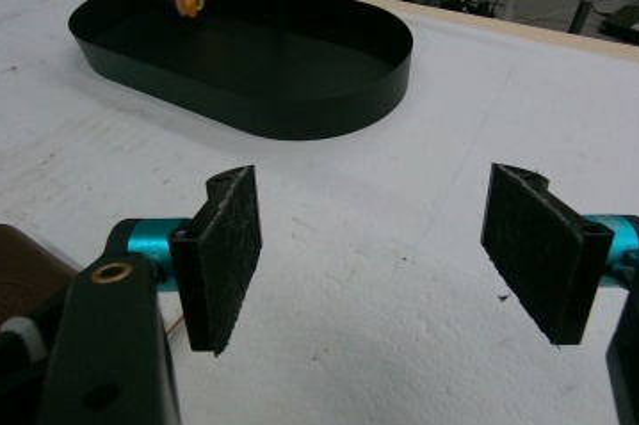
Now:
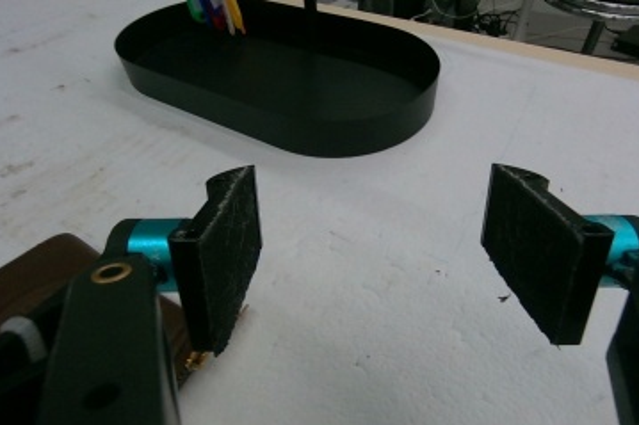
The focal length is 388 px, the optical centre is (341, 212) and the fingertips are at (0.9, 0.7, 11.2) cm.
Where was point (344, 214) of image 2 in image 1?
[308, 199]
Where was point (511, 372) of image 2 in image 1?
[477, 364]
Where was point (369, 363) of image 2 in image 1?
[327, 357]
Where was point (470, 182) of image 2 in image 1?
[442, 164]
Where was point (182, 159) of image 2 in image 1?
[140, 144]
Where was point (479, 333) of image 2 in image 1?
[445, 323]
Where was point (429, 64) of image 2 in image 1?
[402, 42]
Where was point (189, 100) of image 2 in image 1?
[150, 82]
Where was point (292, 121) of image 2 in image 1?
[254, 102]
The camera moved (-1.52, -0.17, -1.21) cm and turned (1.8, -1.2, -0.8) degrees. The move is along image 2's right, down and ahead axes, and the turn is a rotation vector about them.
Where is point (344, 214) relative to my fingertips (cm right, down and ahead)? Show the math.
In image 1: (308, 199)
Lens distortion: small
With the camera's turn undone = (308, 199) rotated by (-1.8, 1.2, 0.8) degrees = (316, 211)
Parallax in x = 316 − 344 = -28 px
Pixels from centre = 316 − 341 = -25 px
Depth = (focal length × move right − pixels from centre × move ahead) ÷ parallax = (388 × (-1.52) − (-25) × (-1.21)) ÷ (-28) = (-589.76 − 30.25) ÷ (-28) = -620.01 ÷ (-28) = 22.1 cm
Right of the camera = (x − centre x) × depth ÷ focal length = (344 − 341) × 22.1 ÷ 388 = 0.2 cm
Down from the camera = (y − centre y) × depth ÷ focal length = (214 − 212) × 22.1 ÷ 388 = 0.1 cm
Offset = (right, down, depth) − fingertips = (0.2, 0.1, 22.1) − (0.9, 0.7, 11.2) = (-0.7, -0.6, 10.9) cm
Would closing now pinch that exact spot? no
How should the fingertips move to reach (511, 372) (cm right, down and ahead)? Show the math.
In image 1: (477, 364)
Lens distortion: small
With the camera's turn undone = (477, 364) rotated by (-1.8, 1.2, 0.8) degrees = (486, 381)
Parallax in x = 486 − 511 = -25 px
Pixels from centre = 486 − 341 = 145 px
Depth = (focal length × move right − pixels from centre × move ahead) ÷ parallax = (388 × (-1.52) − 145 × (-1.21)) ÷ (-25) = (-589.76 − (-175.45)) ÷ (-25) = -414.31 ÷ (-25) = 16.6 cm
Right of the camera = (x − centre x) × depth ÷ focal length = (511 − 341) × 16.6 ÷ 388 = 7.3 cm
Down from the camera = (y − centre y) × depth ÷ focal length = (372 − 212) × 16.6 ÷ 388 = 6.8 cm
Offset = (right, down, depth) − fingertips = (7.3, 6.8, 16.6) − (0.9, 0.7, 11.2) = (6.4, 6.1, 5.4) cm
Would closing now pinch that exact spot? no
